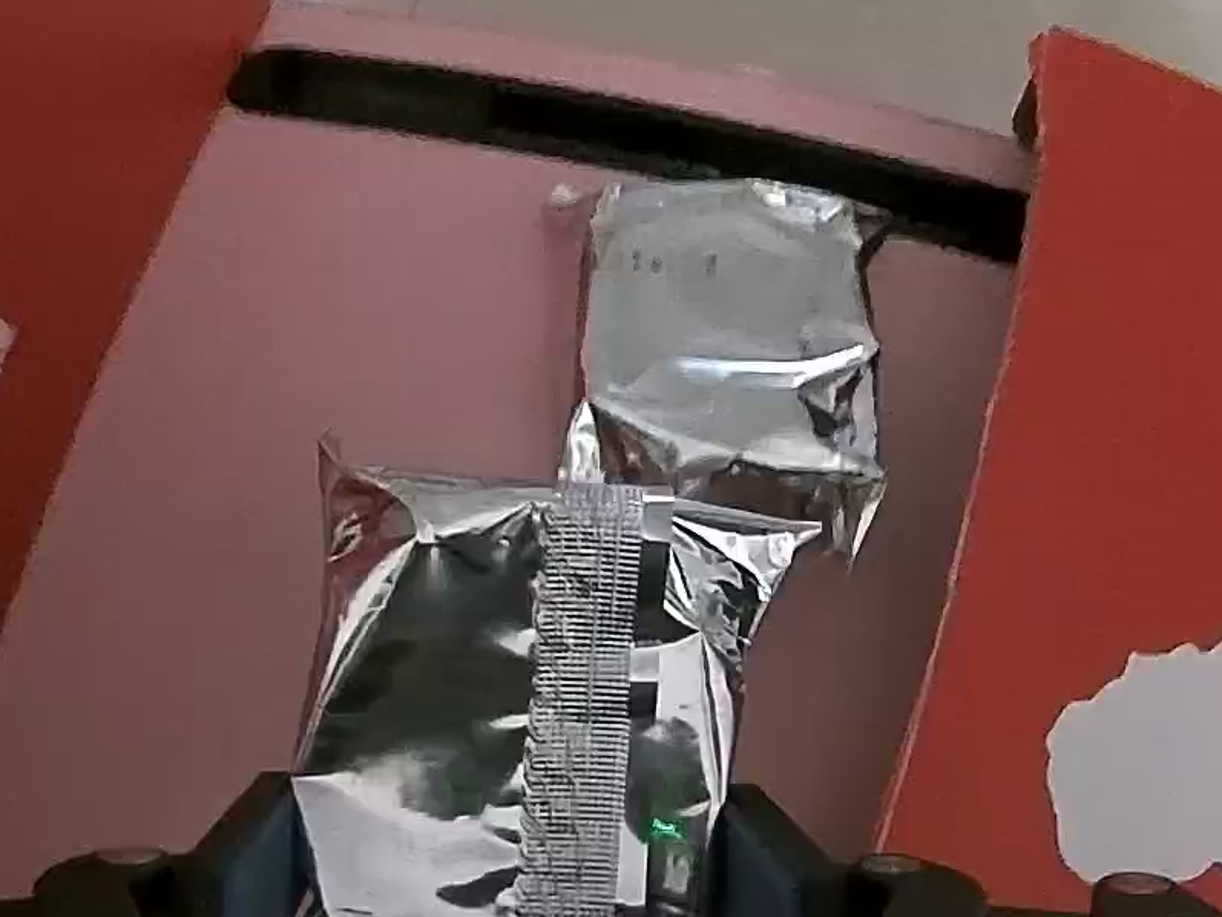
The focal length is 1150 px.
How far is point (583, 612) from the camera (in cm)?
13.8
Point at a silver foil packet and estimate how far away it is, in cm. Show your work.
Location: (733, 353)
Endpoints: (581, 342), (876, 376)
Size in pixels = √((876 - 581)² + (376 - 342)²) = 297 px
True size ≈ 5.4 cm
Depth = focal length · true size / size in pixels = 1150 · 5.4 / 297 = 20.9 cm
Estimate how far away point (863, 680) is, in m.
0.206
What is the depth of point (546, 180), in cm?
25.4
